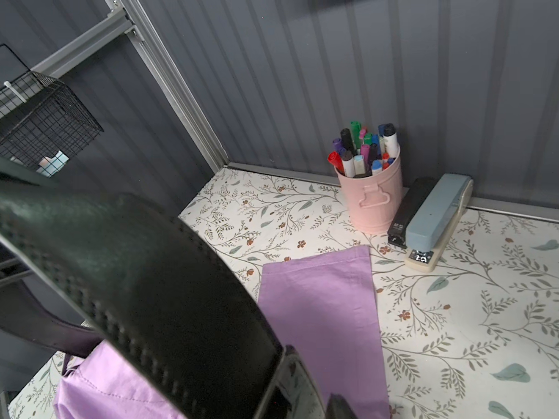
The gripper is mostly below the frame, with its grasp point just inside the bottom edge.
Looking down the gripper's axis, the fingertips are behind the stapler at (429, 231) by 274 millimeters.
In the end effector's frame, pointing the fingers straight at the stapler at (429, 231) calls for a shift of 192 millimeters to the right and 56 millimeters down.
